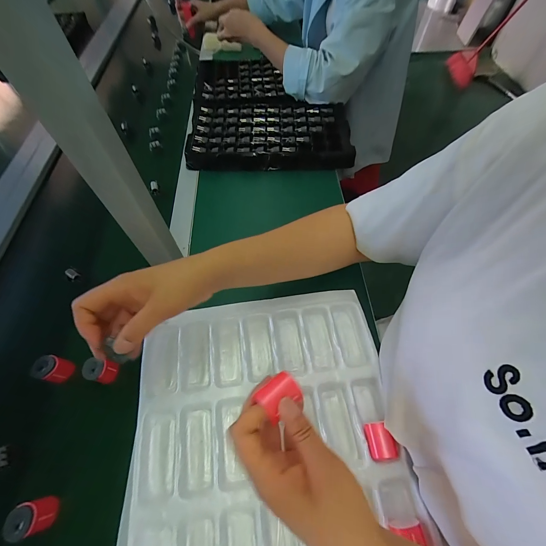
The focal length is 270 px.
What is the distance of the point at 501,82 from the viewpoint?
1.97 metres

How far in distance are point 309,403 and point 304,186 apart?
1.531 feet

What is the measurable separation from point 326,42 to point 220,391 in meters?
0.76

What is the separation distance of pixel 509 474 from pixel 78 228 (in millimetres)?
559

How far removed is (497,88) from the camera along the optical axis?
2004mm

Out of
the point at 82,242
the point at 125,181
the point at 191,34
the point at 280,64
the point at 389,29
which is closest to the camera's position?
the point at 125,181

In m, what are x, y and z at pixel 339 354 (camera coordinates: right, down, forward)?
(0.091, 0.113, 0.374)

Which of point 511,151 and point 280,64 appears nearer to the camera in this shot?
point 511,151

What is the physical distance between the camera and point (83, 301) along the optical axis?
255mm

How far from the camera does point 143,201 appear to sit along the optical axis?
31.2 centimetres

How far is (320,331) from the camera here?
1.318 ft

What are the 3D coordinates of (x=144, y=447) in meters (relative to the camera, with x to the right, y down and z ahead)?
(-0.153, 0.209, 0.324)

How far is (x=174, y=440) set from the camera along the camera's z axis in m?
0.33

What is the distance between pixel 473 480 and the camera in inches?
7.28

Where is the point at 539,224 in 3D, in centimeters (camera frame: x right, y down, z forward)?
(17.7, -3.2, 18.1)

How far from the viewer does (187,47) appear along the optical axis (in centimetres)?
83.6

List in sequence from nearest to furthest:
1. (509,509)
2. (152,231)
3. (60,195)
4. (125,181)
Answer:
(509,509) < (125,181) < (152,231) < (60,195)

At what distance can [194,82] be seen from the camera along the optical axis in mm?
743

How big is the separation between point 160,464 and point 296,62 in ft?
2.54

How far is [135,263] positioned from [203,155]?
26.6cm

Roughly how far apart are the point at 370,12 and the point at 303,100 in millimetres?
220

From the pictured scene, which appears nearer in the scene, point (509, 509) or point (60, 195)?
point (509, 509)
